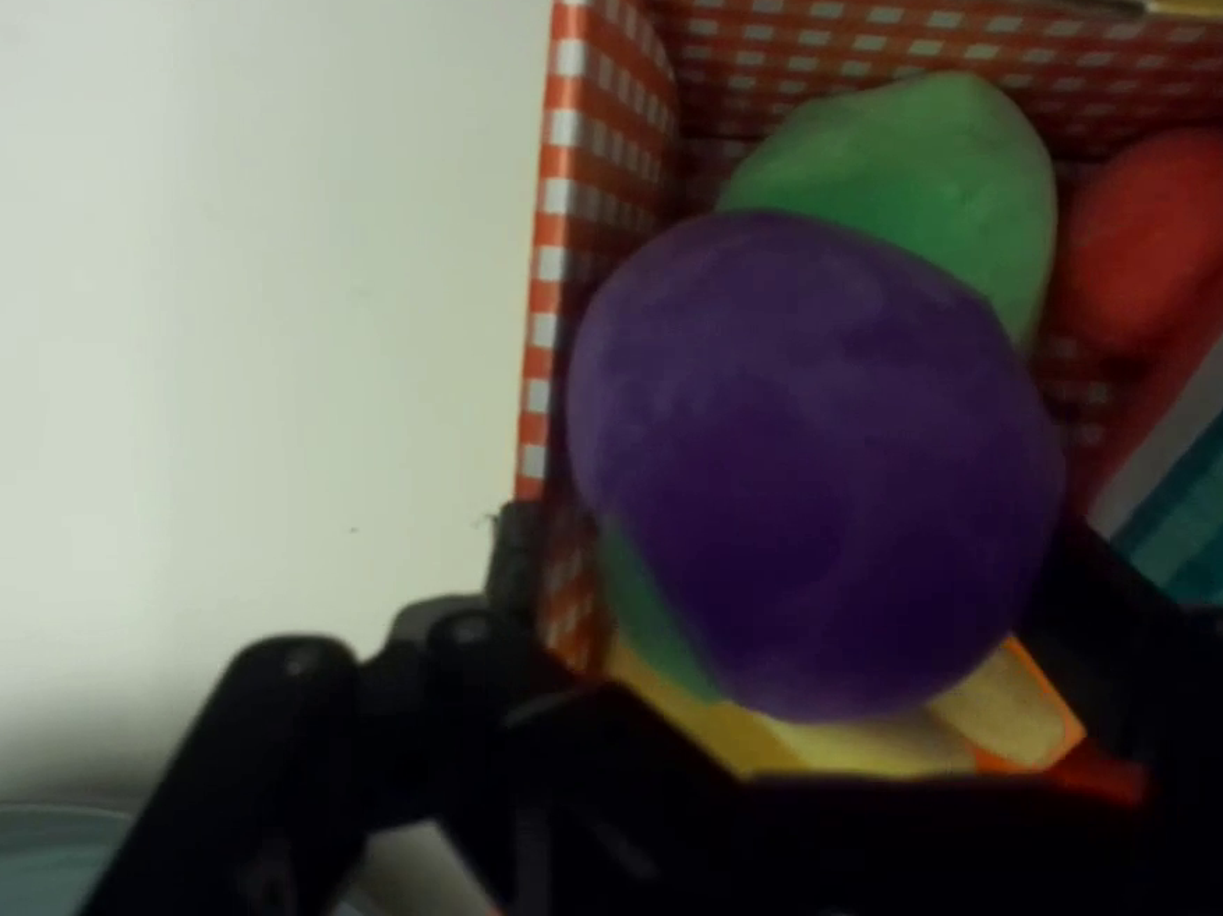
[request] Which of the round orange toy located at (x=1166, y=207) and the purple toy located at (x=813, y=439) is the camera farther from?
[reply] The round orange toy
[request] How much jaw opening does the purple toy located at (x=813, y=439) require?
[reply] About 0.060 meters
[request] What is the distance between the camera and the soft green toy located at (x=912, y=161)?
[reply] About 0.187 meters
